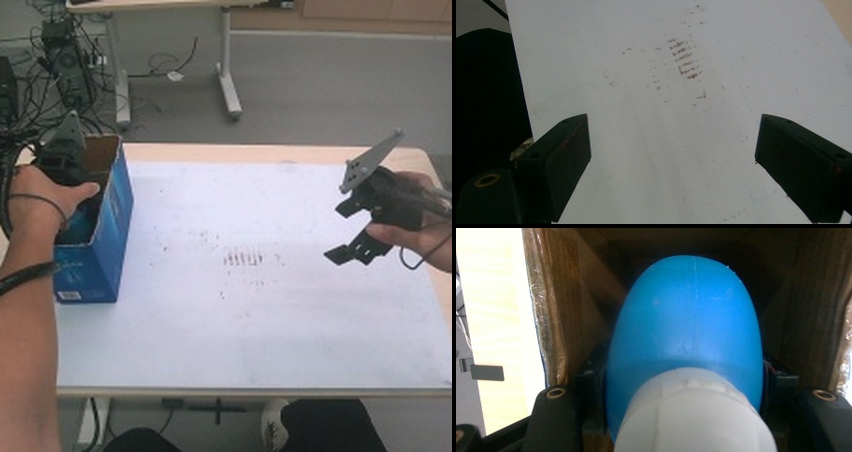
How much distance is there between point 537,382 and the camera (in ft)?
0.865

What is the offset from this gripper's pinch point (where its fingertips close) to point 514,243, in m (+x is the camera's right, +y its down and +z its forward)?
(-0.172, -0.120, 0.120)

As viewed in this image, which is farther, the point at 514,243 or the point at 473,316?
the point at 473,316

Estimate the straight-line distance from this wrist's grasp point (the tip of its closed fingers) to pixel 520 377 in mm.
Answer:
248

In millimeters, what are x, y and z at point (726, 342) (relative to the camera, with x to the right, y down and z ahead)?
(23, 1, 65)

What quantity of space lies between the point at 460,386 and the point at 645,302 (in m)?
0.379

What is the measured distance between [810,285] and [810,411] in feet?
0.163

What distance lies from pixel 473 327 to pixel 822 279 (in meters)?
0.352

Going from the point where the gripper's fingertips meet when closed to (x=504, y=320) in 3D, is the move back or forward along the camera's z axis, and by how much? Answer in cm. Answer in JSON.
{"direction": "forward", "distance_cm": 14.2}

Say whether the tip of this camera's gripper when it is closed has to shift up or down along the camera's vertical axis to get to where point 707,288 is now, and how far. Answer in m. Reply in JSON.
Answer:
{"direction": "up", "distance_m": 0.024}

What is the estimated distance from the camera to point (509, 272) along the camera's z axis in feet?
0.793

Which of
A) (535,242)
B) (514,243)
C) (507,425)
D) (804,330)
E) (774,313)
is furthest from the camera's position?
(507,425)

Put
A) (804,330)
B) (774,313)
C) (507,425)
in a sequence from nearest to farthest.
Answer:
(804,330) < (774,313) < (507,425)

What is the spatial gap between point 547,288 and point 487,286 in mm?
260

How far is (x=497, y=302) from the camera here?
25.2cm

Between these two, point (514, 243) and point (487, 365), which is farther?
point (487, 365)

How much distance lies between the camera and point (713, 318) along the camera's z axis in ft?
0.211

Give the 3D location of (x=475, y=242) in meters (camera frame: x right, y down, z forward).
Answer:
(-0.212, -0.116, 0.239)

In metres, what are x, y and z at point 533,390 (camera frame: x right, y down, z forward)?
(-0.160, 0.066, 0.268)

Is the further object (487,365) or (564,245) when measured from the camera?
(487,365)

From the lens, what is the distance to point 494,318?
25.7cm

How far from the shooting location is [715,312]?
0.065 meters

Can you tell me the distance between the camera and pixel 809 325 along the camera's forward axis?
80 millimetres

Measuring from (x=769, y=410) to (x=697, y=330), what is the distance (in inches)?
1.56

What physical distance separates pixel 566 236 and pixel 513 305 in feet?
0.770

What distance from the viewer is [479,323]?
0.854 feet

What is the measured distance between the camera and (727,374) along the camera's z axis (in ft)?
0.216
